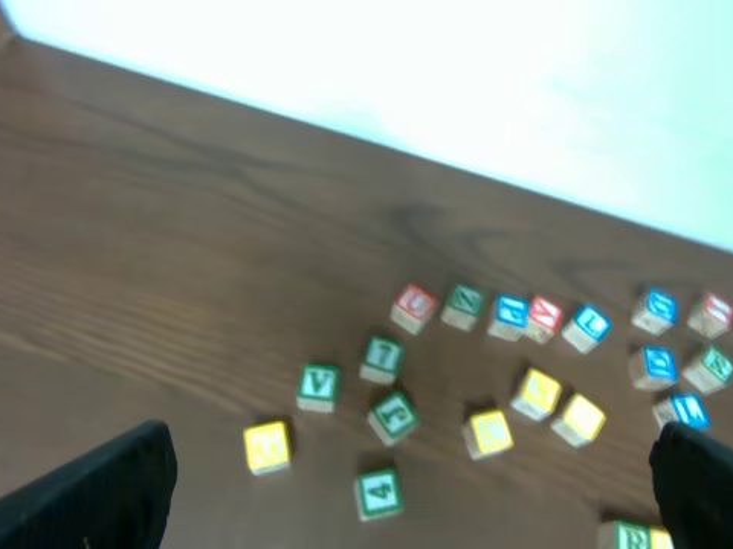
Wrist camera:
From where the picture was taken, the spot at x=406, y=273 is about 20.4 inches away.
The distance from the camera to the spot at x=416, y=206 is 22.3 inches.
From the camera's viewpoint, the farther of the spot at x=359, y=287 and the spot at x=371, y=439 is the spot at x=359, y=287.
From the spot at x=11, y=51 to the spot at x=416, y=206 it is 20.6 inches.
Along the camera's viewing axis, the spot at x=658, y=67 is 17.0 inches out.
The camera is separated from the spot at x=11, y=51 by 24.8 inches.
